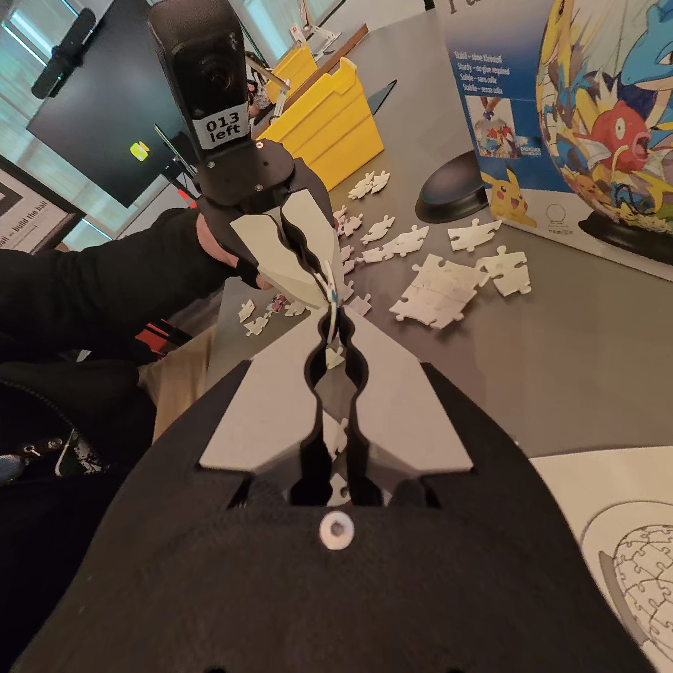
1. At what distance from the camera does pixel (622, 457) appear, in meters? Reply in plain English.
In this image, the depth of pixel (622, 457) is roughly 0.111 m.
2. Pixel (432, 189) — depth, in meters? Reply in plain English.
Pixel (432, 189) appears at a camera distance of 0.271 m.
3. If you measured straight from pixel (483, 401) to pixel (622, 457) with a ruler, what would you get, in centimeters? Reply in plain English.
A string stretched from pixel (483, 401) to pixel (622, 457) would measure 5.4 cm.
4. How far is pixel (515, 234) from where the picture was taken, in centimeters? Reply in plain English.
Pixel (515, 234) sits 20.1 cm from the camera.
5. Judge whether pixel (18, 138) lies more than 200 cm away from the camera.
Yep
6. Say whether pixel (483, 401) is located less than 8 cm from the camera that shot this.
Nope
